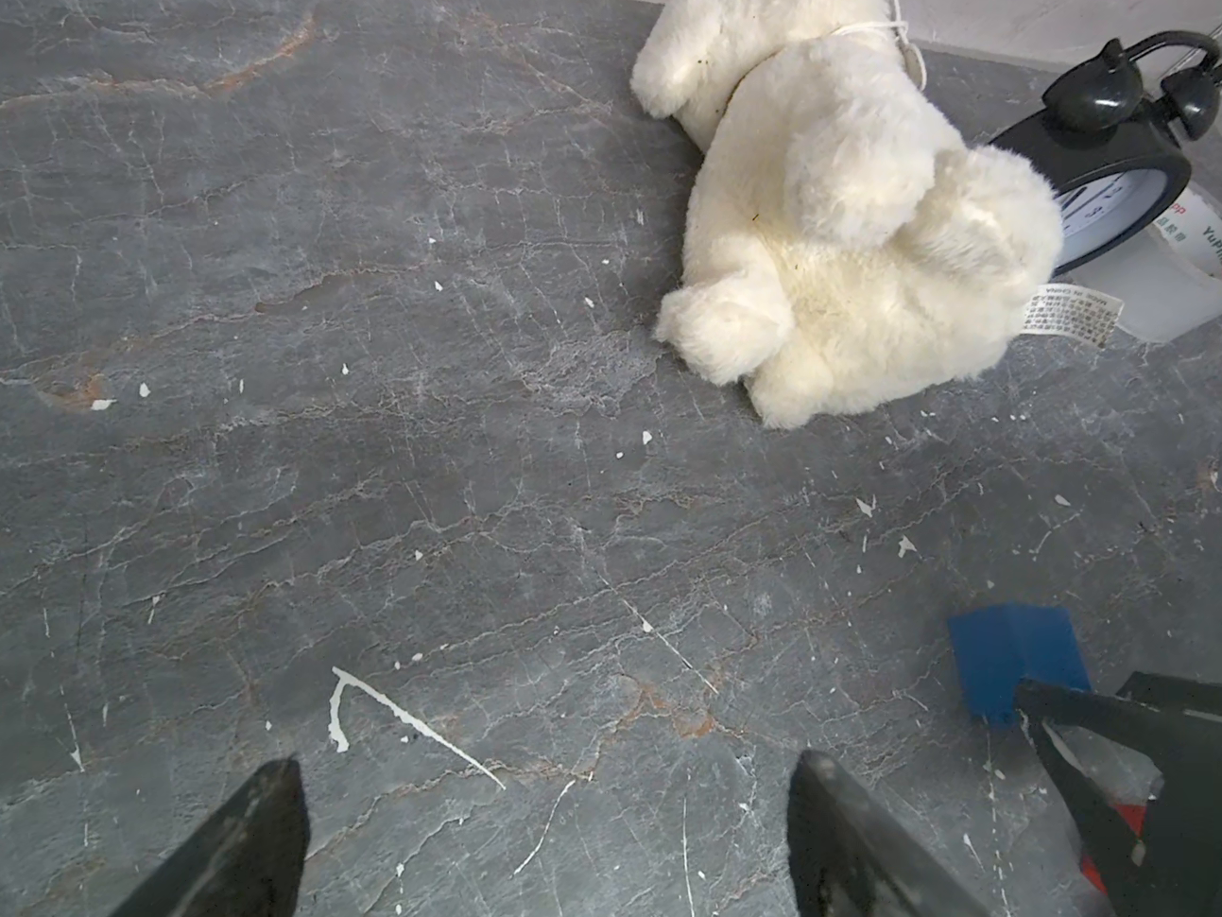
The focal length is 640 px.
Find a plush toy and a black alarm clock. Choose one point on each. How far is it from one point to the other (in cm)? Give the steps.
Plush toy: pixel (872, 239), depth ≈ 22.6 cm
Black alarm clock: pixel (1099, 141), depth ≈ 30.1 cm
Offset in the image plane ≈ 16.1 cm
Depth offset = 30.1 − 22.6 = 7.5 cm
Total distance = √(offset in the image plane² + depth offset²) = √(16.1² + 7.5²) = 17.8 cm
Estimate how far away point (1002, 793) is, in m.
0.262
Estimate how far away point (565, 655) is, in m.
0.242
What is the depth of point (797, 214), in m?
0.228
